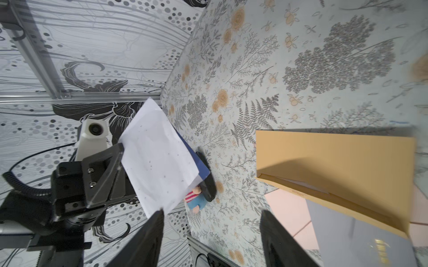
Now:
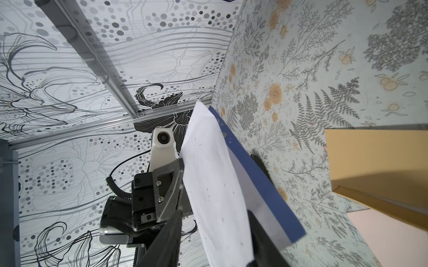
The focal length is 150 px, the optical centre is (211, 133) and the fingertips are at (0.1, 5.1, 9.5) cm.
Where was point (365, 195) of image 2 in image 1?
[276, 178]
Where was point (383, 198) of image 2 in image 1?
[286, 179]
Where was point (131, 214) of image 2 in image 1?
[49, 205]
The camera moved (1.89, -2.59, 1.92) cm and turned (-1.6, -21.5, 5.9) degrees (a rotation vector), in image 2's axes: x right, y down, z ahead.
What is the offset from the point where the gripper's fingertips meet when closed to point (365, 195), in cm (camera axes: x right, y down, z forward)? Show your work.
In image 1: (276, 178)
Lens distortion: small
Corrected for the turn = (276, 178) rotated by (1.6, 21.5, -5.9) degrees = (366, 174)
Disparity in y = 174 - 195 = -21 px
Pixels from centre = 174 - 133 = 41 px
Depth = (focal length × move down - pixels from centre × move ahead) / disparity = (150 × (-2.59) - 41 × 1.92) / (-21) = (-388.5 - 78.72) / (-21) = -467.22 / (-21) = 22.2 cm
Right of the camera ≈ 22.8 cm
Down from the camera ≈ 8.6 cm
Offset = (right, down, depth) - fingertips = (22.8, 8.6, 22.2) - (0.1, 5.1, 9.5) = (22.7, 3.5, 12.7) cm
Is that point where the fingertips would close? no
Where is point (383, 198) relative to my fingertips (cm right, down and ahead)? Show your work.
In image 1: (286, 179)
Lens distortion: small
Corrected for the turn = (286, 179) rotated by (1.6, 21.5, -5.9) degrees = (383, 175)
Disparity in y = 175 - 198 = -23 px
Pixels from centre = 175 - 133 = 42 px
Depth = (focal length × move down - pixels from centre × move ahead) / disparity = (150 × (-2.59) - 42 × 1.92) / (-23) = (-388.5 - 80.64) / (-23) = -469.14 / (-23) = 20.4 cm
Right of the camera ≈ 23.5 cm
Down from the camera ≈ 8.2 cm
Offset = (right, down, depth) - fingertips = (23.5, 8.2, 20.4) - (0.1, 5.1, 9.5) = (23.4, 3.1, 10.9) cm
Is that point where the fingertips would close? no
